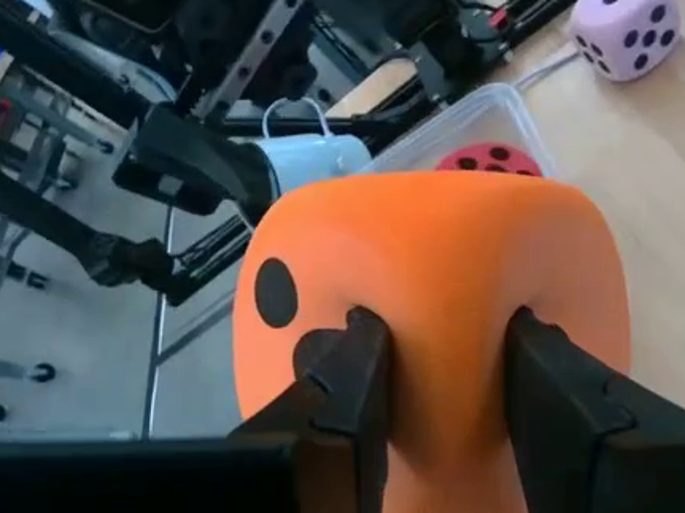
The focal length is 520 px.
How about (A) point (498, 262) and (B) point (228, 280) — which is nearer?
(A) point (498, 262)

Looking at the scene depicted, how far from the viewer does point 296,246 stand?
5.05 inches

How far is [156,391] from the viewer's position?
2.555m

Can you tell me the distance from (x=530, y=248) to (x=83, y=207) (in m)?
5.027

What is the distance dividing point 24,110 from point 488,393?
5206mm

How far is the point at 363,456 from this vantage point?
0.211 ft

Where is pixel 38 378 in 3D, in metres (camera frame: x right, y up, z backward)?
(-1.895, -0.768, -3.502)

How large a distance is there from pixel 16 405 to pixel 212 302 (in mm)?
1955

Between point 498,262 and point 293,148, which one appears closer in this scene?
point 498,262

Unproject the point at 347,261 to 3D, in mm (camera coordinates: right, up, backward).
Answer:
(1, -1, -110)

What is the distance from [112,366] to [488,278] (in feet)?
10.634

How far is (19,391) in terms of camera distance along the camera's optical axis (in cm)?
372.8

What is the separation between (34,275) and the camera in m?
4.063

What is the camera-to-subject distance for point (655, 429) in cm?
5.7

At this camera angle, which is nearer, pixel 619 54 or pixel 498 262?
pixel 498 262

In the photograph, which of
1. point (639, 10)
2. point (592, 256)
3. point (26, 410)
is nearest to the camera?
point (592, 256)

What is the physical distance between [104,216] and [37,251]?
25.89 inches

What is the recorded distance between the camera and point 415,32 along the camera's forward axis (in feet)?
2.061

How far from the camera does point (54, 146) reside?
4.569 m

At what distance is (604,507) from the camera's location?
5.8 centimetres

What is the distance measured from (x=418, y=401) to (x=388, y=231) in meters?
0.032

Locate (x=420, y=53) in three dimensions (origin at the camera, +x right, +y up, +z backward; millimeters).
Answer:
(117, 302, -753)

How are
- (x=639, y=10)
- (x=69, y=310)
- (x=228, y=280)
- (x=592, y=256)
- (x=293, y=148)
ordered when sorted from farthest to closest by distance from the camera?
(x=69, y=310) → (x=228, y=280) → (x=293, y=148) → (x=639, y=10) → (x=592, y=256)
